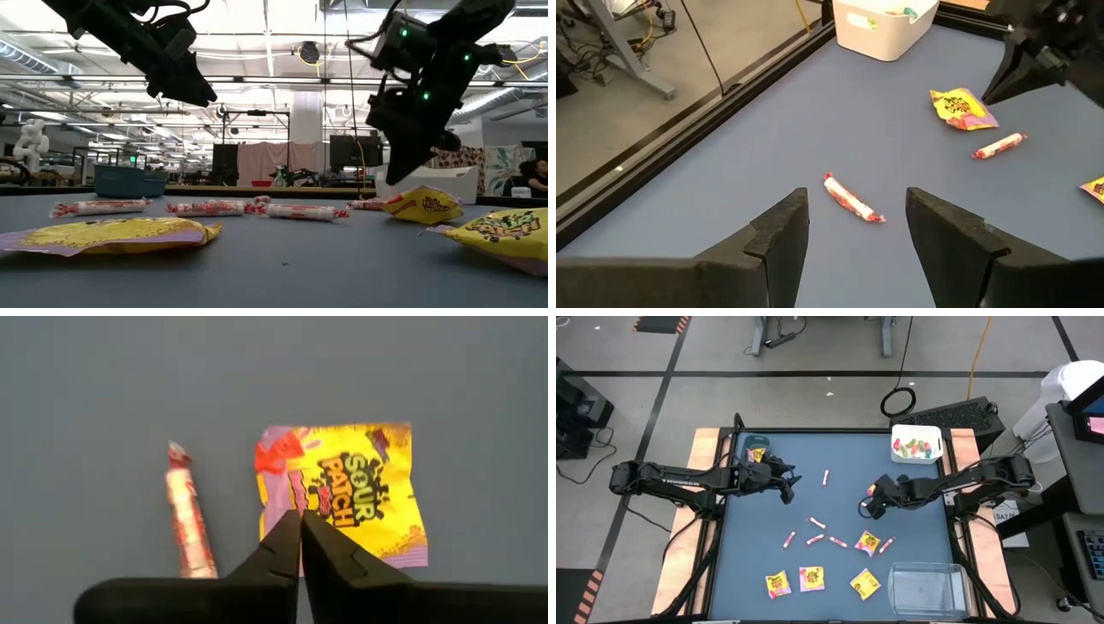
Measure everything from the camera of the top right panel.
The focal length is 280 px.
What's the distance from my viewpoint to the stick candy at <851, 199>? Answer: Roughly 291 mm.
